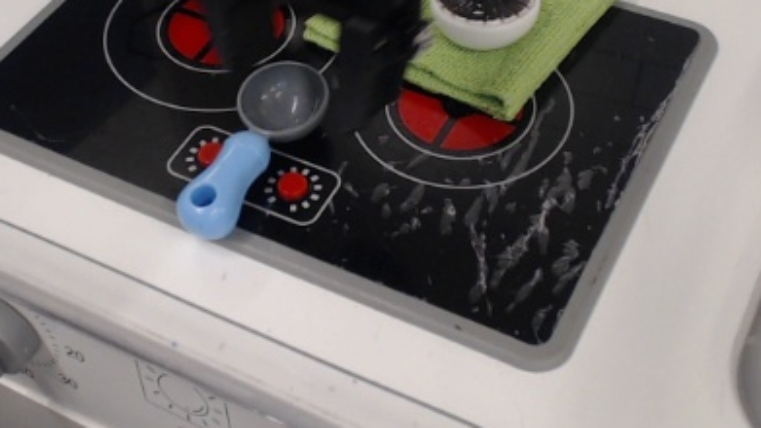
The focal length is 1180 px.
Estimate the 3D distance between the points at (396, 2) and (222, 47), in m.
0.085
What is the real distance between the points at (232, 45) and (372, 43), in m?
0.072
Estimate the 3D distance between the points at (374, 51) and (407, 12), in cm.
1.7
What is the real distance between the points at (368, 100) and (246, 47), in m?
0.064
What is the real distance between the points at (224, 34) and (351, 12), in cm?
5.9
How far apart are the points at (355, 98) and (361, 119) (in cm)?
0.9
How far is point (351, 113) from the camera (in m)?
0.416
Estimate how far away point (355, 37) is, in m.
0.391
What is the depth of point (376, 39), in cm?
38.7
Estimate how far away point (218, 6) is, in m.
0.427
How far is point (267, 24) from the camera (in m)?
0.450
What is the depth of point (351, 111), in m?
0.416
